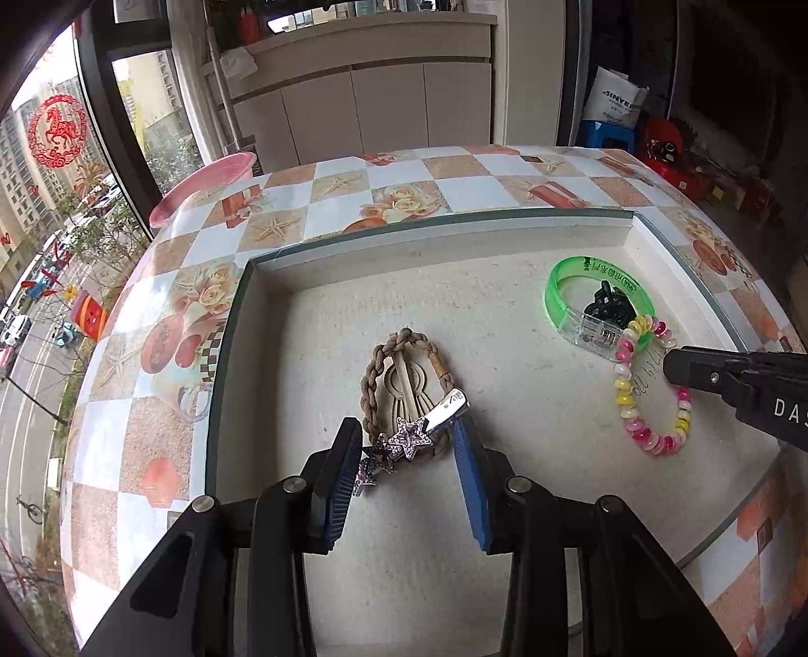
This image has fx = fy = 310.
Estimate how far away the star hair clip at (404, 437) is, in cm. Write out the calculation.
Physical size ≈ 1.5 cm
Edge pixels: (397, 426), (416, 455)
Size in the image = √((416 - 397)² + (455 - 426)²) = 35 px
Distance = focal length · physical size / size in the image = 310 · 1.5 / 35 = 13.3 cm
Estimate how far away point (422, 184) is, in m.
0.276
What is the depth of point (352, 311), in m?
0.183
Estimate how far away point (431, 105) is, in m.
1.020
